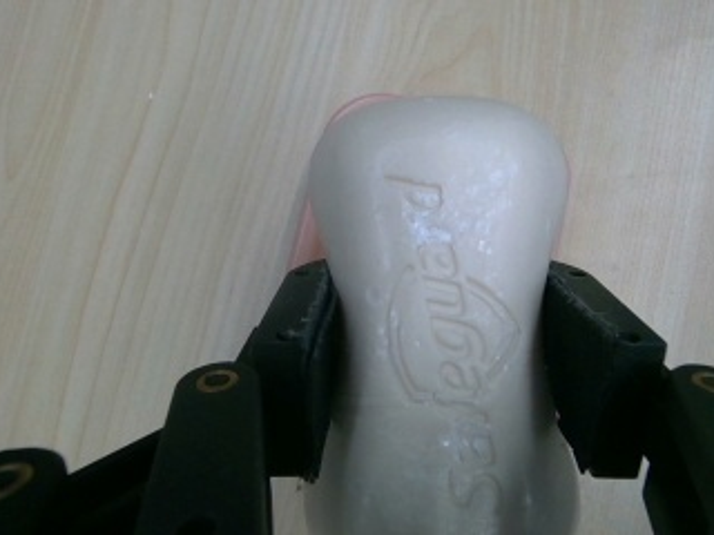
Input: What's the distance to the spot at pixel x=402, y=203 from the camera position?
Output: 76 millimetres.
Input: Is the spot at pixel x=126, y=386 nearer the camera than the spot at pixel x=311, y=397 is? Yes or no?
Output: No.
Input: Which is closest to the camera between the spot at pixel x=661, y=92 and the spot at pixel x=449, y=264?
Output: The spot at pixel x=449, y=264.
